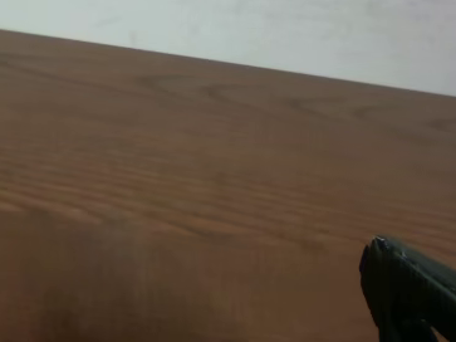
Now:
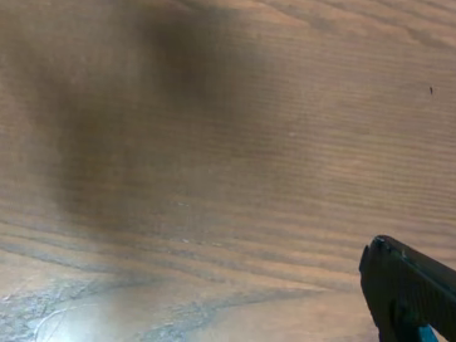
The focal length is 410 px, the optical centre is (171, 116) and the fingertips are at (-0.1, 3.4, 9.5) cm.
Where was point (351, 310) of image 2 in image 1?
out of view
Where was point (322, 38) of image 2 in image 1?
[316, 257]
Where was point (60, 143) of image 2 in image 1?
out of view
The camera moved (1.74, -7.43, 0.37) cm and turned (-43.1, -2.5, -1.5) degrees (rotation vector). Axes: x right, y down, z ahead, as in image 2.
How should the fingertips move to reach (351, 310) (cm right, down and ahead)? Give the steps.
Same point in image 1: out of view, so can't triangulate
Estimated depth ≈ 25.2 cm
Right of the camera ≈ 11.2 cm
Down from the camera ≈ 12.0 cm
Offset = (right, down, depth) - fingertips = (11.2, 12.0, 25.2) - (-0.1, 3.4, 9.5) = (11.3, 8.6, 15.7) cm
Would closing now pinch that exact spot? no
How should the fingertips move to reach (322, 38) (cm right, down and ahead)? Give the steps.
Same point in image 1: (316, 257)
Lens distortion: small
Corrected for the turn = (316, 257) rotated by (43.1, 2.5, 1.5) degrees = (343, -63)
Disparity in y = -63 - 38 = -101 px
Pixels from centre = -63 - 116 = -179 px
Depth = (focal length · move down - pixels from centre · move ahead) / disparity = (410 · (-7.43) - (-179) · 0.37) / (-101) = (-3046.3 - (-66.23)) / (-101) = -2980.07 / (-101) = 29.5 cm
Right of the camera = (x - centre x) · depth / focal length = (322 - 171) · 29.5 / 410 = 10.9 cm
Down from the camera = (y - centre y) · depth / focal length = (38 - 116) · 29.5 / 410 = -5.6 cm
Offset = (right, down, depth) - fingertips = (10.9, -5.6, 29.5) - (-0.1, 3.4, 9.5) = (11.0, -9.0, 20.0) cm
Would closing now pinch that exact spot? no
